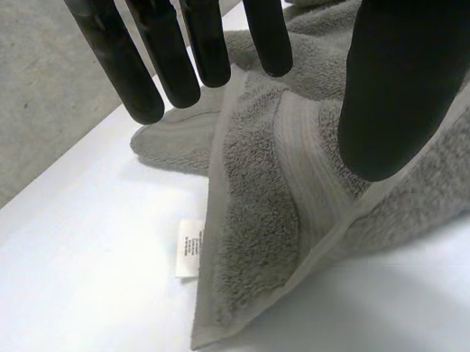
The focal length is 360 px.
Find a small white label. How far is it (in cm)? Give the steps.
Location: (190, 248)
Opposite edges: (185, 278), (192, 219)
Size in pixels = sqrt((192 - 185)^2 + (278 - 219)^2) = 59 px
Actual size: about 6.4 cm
Distance from the camera = focal length * actual size / size in pixels = 360 * 6.4 / 59 = 39.1 cm
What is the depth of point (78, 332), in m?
0.351
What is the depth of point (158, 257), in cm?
38.5
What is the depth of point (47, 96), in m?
0.599
